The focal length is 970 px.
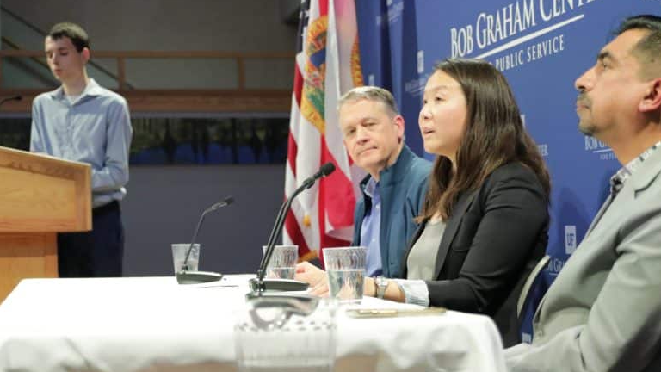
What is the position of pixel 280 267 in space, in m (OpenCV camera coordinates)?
(-0.12, 0.19, 2.30)

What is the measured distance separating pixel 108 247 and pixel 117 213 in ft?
0.57

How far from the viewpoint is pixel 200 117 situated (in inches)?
319

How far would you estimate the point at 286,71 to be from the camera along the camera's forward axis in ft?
34.6

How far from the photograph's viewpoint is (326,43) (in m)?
5.06

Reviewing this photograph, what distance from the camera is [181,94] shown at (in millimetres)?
8083

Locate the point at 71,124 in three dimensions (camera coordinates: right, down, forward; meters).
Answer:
(-1.21, -0.29, 4.59)

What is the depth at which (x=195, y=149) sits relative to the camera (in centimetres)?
806

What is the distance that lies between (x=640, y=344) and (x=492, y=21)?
2454 millimetres

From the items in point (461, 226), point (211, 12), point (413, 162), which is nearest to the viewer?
point (461, 226)

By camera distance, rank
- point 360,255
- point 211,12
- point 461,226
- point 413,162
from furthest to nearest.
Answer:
point 211,12, point 413,162, point 461,226, point 360,255

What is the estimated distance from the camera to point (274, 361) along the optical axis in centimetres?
129

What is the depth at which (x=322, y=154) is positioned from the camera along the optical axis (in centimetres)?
493

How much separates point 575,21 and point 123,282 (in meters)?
1.76

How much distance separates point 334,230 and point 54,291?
270 centimetres

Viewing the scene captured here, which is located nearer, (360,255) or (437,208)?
(360,255)

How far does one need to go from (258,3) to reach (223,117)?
3429 mm

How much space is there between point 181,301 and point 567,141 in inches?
71.8

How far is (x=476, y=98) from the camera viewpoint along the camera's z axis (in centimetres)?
270

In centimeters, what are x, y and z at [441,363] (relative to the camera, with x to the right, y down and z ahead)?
(17, 27, 147)

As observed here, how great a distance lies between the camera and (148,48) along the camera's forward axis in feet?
36.0

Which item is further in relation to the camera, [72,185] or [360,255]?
[72,185]

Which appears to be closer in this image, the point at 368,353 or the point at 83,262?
the point at 368,353
